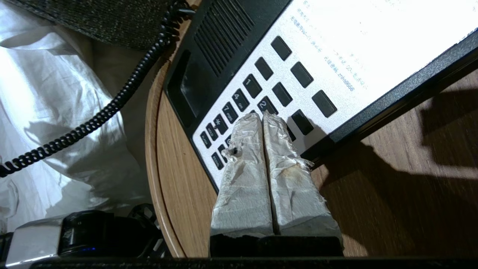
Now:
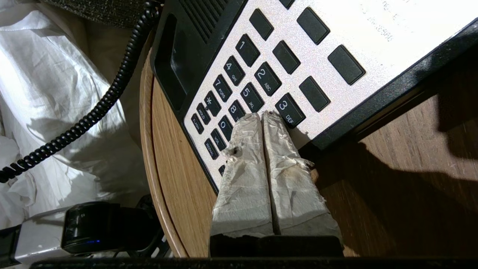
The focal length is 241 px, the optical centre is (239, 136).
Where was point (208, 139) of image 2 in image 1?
[215, 153]
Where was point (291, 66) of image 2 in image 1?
[285, 101]
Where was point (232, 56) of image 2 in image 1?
[239, 89]
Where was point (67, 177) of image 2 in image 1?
[59, 187]
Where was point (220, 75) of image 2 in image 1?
[228, 102]
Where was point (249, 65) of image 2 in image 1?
[253, 97]
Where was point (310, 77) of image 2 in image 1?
[299, 110]
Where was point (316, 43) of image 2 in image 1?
[304, 87]
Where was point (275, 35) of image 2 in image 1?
[274, 77]
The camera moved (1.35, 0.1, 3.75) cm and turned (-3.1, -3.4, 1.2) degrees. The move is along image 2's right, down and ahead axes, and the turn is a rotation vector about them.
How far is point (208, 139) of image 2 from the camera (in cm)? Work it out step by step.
In image 1: (215, 153)
Lens distortion: small
Without the rotation = (215, 153) rotated by (3.1, 3.4, -1.2) degrees = (230, 140)
Shift in x = 230 − 208 = 22 px
Pixels from centre = 230 − 239 = -9 px
Depth = (focal length × move right − pixels from centre × move ahead) ÷ shift = (241 × 1.35 − (-9) × 3.75) ÷ 22 = (325.35 − (-33.75)) ÷ 22 = 359.1 ÷ 22 = 16.3 cm
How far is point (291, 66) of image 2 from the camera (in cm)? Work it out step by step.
In image 1: (285, 101)
Lens distortion: small
Without the rotation = (285, 101) rotated by (3.1, 3.4, -1.2) degrees = (300, 86)
Shift in y = 86 − 66 = 20 px
Pixels from centre = 86 − 136 = -50 px
Depth = (focal length × move down − pixels from centre × move ahead) ÷ shift = (241 × 0.1 − (-50) × 3.75) ÷ 20 = (24.1 − (-187.5)) ÷ 20 = 211.6 ÷ 20 = 10.6 cm
